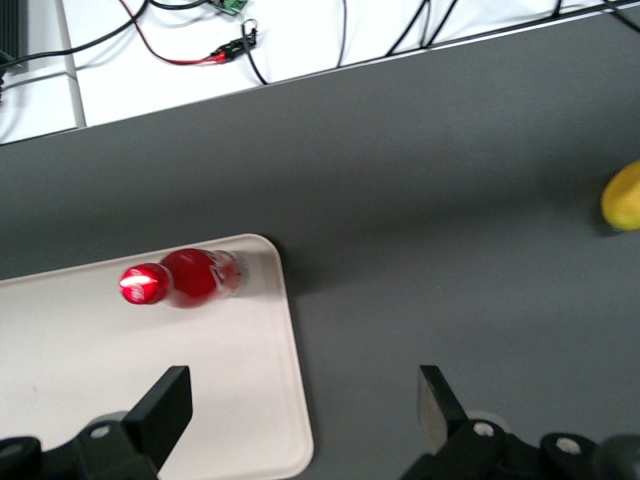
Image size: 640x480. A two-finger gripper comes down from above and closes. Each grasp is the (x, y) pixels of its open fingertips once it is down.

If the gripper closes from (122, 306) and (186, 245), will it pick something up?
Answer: Yes

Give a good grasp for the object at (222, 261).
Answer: [[168, 246], [174, 316]]

